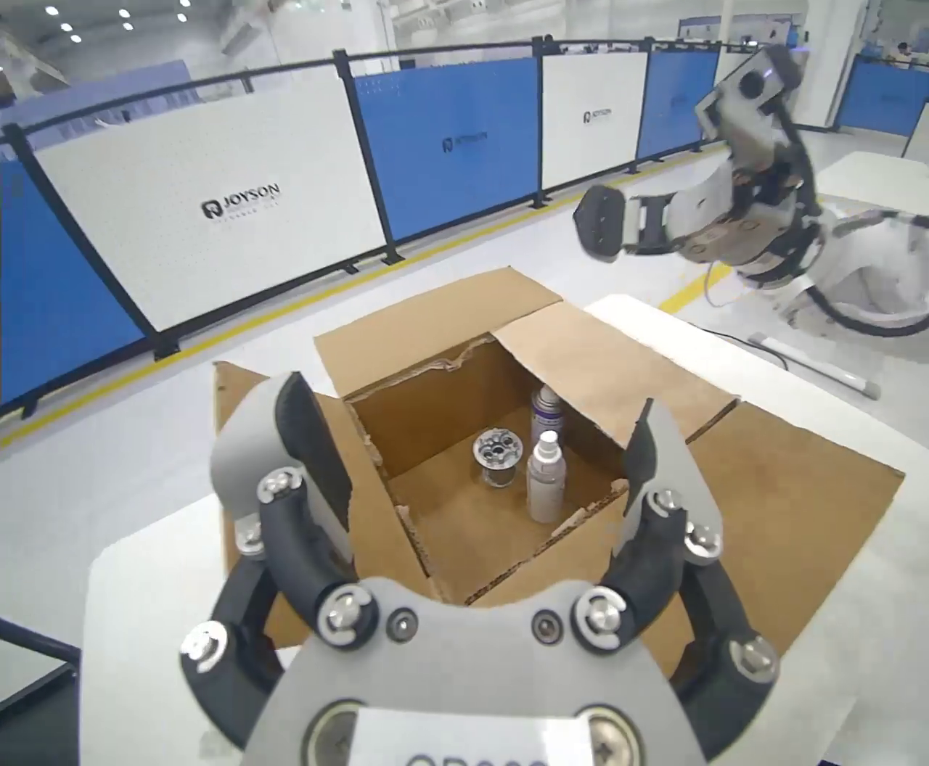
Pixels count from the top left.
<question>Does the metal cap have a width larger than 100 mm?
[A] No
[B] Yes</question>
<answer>A</answer>
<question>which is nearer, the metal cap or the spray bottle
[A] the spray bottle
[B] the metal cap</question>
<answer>A</answer>
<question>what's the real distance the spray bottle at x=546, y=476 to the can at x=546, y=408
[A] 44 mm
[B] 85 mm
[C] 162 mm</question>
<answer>B</answer>
